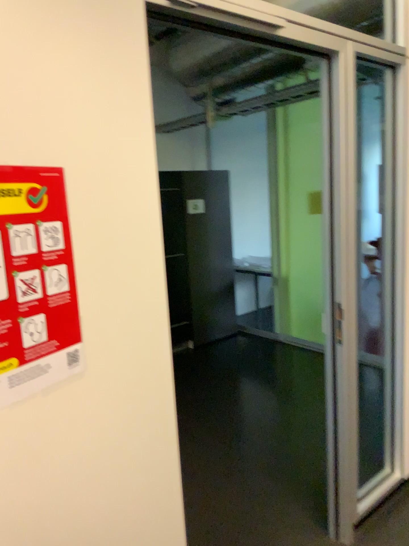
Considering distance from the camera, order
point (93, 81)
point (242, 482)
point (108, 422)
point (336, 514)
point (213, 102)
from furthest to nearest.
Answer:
point (213, 102)
point (242, 482)
point (336, 514)
point (108, 422)
point (93, 81)

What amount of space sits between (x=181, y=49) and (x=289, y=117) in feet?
5.01

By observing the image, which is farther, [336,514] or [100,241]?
[336,514]

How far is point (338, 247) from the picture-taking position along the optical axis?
1.83m

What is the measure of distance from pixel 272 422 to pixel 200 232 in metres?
2.14

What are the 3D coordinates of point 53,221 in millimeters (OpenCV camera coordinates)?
(-287, -86, 860)

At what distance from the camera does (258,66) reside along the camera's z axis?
10.4ft

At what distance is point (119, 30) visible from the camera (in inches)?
39.9

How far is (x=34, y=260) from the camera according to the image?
2.73 ft

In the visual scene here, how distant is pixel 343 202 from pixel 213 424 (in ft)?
6.75

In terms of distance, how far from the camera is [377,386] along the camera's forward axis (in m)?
2.07

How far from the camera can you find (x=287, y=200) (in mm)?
4652

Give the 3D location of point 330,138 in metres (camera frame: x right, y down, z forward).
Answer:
(0.49, -0.50, 1.74)

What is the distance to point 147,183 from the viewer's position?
1106 millimetres

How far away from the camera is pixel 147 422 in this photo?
1.13 metres

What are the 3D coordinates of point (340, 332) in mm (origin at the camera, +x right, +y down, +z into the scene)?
(575, 275, 1885)

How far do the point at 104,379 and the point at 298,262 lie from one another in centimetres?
389

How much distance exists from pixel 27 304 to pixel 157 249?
0.39 meters

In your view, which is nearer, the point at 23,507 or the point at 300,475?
the point at 23,507

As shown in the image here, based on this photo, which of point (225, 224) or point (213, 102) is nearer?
point (213, 102)

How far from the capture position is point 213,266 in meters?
4.84

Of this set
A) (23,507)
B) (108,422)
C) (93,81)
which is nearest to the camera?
(23,507)

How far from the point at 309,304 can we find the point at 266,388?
3.98 ft
